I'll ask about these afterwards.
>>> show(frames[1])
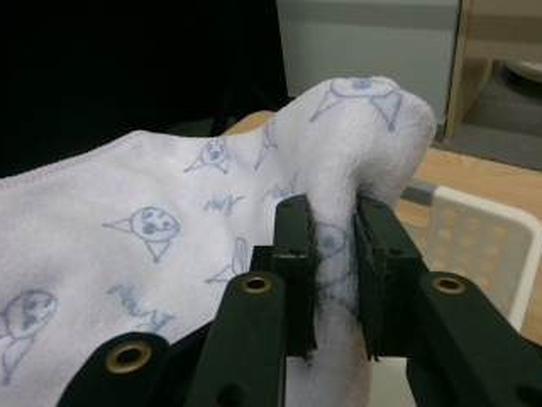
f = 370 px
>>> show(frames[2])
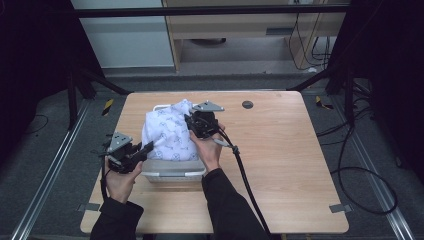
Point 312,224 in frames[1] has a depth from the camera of 96 millimetres.
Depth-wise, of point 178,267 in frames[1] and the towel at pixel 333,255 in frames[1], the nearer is the towel at pixel 333,255 in frames[1].
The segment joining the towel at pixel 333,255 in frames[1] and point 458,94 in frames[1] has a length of 1366 millimetres.
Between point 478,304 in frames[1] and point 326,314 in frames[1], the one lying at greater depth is point 326,314 in frames[1].
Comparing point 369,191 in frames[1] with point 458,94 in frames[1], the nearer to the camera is point 369,191 in frames[1].
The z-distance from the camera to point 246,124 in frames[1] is 518 millimetres.
